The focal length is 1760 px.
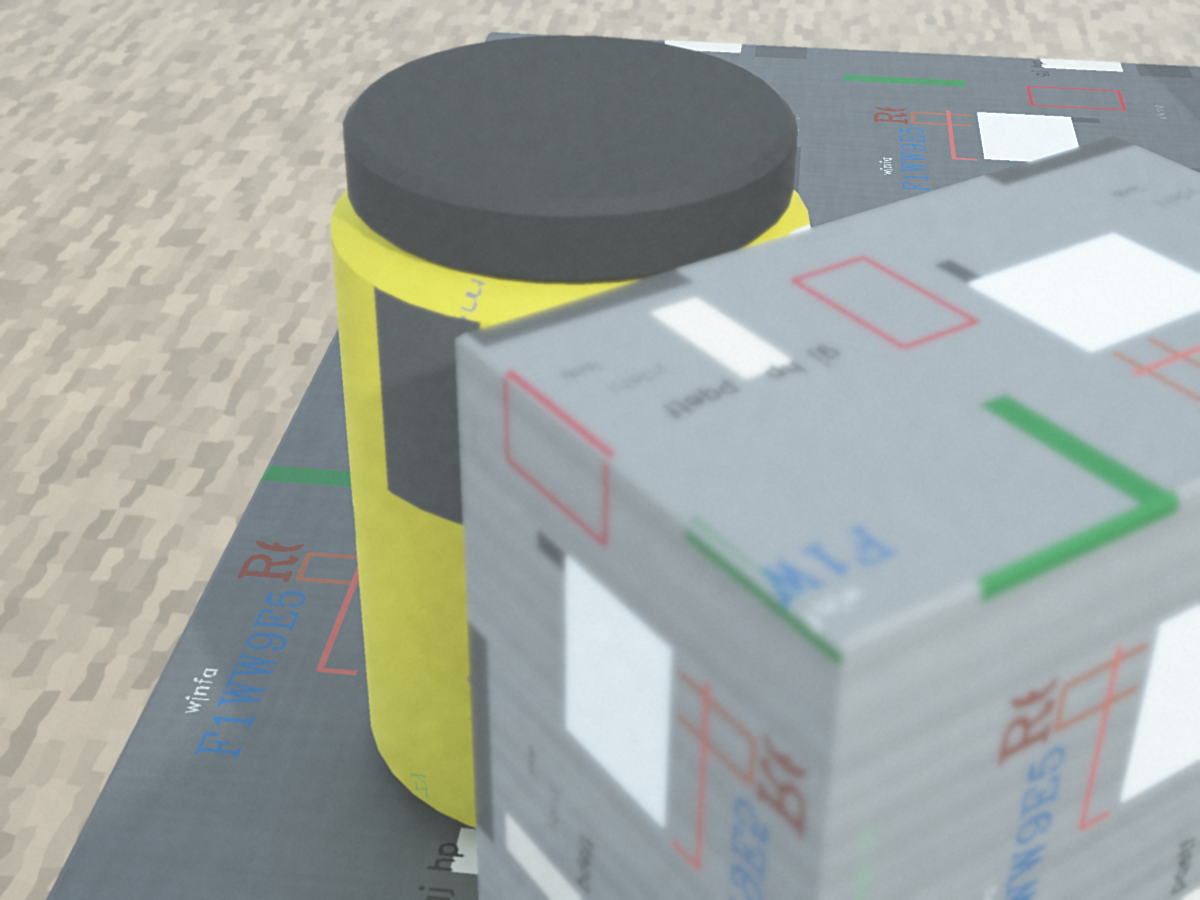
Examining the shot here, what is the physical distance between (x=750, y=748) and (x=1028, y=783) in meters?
0.03

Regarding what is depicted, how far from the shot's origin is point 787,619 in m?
0.14

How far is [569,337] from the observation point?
17.8 cm

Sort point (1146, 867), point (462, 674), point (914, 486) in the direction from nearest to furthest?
point (914, 486) < point (1146, 867) < point (462, 674)

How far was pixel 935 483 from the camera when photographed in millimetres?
156

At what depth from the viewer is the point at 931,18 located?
361.8cm

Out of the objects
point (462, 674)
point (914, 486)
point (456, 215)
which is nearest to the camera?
point (914, 486)

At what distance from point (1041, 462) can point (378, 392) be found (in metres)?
0.17

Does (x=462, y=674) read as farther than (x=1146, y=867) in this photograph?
Yes

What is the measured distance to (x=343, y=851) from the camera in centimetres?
34.6

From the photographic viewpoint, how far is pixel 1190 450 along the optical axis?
0.16 meters

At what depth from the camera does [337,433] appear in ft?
1.56

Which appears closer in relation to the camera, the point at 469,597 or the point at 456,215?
the point at 469,597

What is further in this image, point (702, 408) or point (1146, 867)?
point (1146, 867)

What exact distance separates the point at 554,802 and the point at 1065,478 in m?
0.07

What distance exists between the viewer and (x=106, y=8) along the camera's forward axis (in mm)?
3630

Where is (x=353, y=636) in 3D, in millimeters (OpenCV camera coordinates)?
(-56, 43, 403)

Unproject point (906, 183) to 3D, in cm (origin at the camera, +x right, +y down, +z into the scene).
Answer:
(10.7, -9.3, 61.7)

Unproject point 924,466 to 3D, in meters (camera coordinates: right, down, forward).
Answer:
(0.029, 0.001, 0.158)

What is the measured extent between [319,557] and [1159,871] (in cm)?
27.2

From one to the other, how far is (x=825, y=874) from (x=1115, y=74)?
618 mm

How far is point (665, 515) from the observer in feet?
0.51

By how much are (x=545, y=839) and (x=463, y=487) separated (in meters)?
0.04
